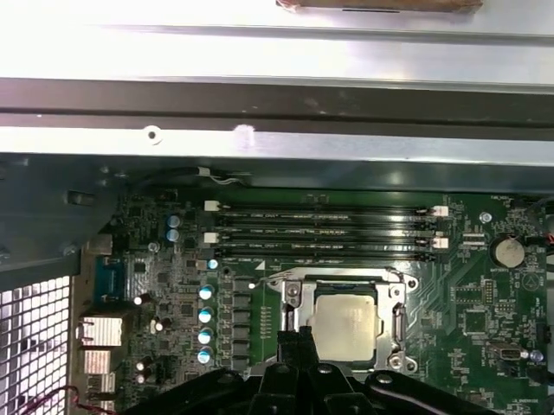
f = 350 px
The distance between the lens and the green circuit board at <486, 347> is 23.3 cm.
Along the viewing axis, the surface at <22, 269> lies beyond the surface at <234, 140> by 6.8 cm.
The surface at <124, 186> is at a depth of 19.1 cm.
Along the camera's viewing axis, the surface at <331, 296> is 22.4 cm out.
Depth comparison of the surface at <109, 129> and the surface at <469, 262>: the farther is the surface at <469, 262>.
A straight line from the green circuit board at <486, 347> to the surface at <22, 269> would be 27.9 cm long.
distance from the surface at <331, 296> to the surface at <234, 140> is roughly 16.4 cm
